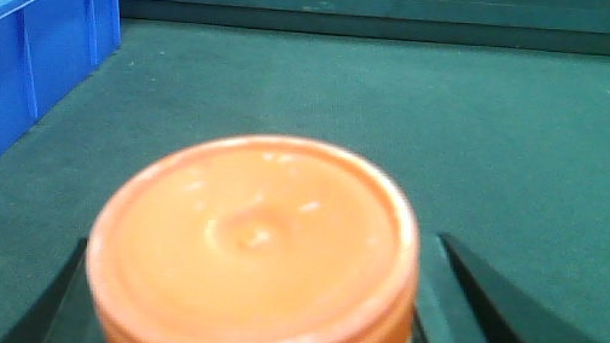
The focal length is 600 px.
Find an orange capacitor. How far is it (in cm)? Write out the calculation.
Position in the image: (247, 315)
Opposite edges: (87, 278), (417, 278)
Apparent span = 417 - 87 = 330 px
True span ≈ 4.5 cm
Depth = focal length × true span / apparent span = 600 × 4.5 / 330 = 8.2 cm
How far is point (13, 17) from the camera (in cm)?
66.4
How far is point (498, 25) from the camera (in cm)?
105.4
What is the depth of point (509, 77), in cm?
94.5
